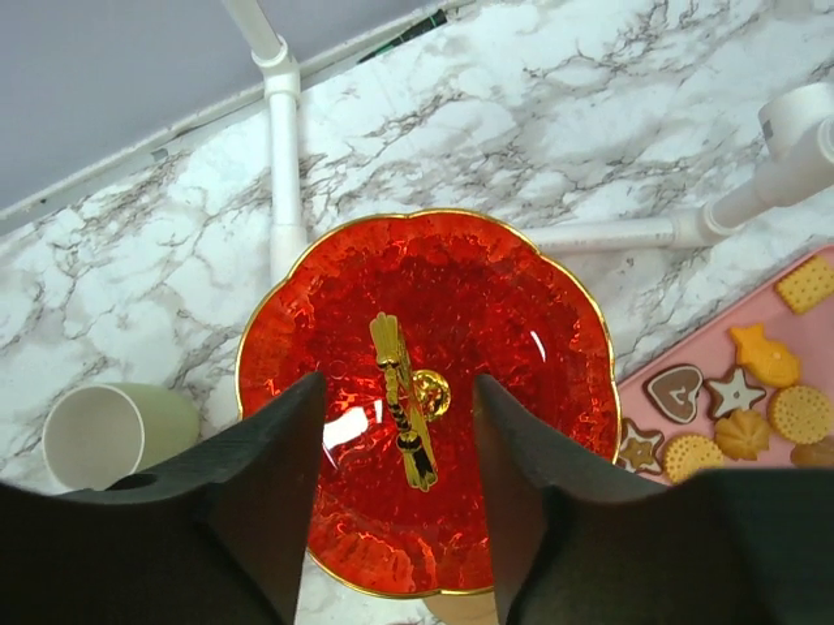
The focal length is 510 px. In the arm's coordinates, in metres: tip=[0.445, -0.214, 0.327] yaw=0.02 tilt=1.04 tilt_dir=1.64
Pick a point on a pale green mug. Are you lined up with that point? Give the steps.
Pale green mug: pixel (111, 430)
Spot straight below the gripper: (402, 384)
Gap right in the picture ~ -0.269 m
Gap up in the picture ~ -0.028 m
Picture right, in the arm's axes = (cos(yaw), sin(yaw)) = (cos(0.02), sin(0.02)) = (1.000, 0.020)
Picture up, in the arm's axes = (-sin(yaw), cos(yaw)) = (-0.020, 1.000)
Move = gap right * picture right + gap up * picture up = -0.269 * (1.000, 0.020) + (-0.028) * (-0.020, 1.000) = (-0.268, -0.033) m
New position = tip + move = (0.445, -0.214) + (-0.268, -0.033) = (0.177, -0.247) m
Distance to move = sqrt((-0.268)**2 + (-0.033)**2) = 0.270 m
Lined up (within 0.02 m)? 0.270 >= 0.02, so no
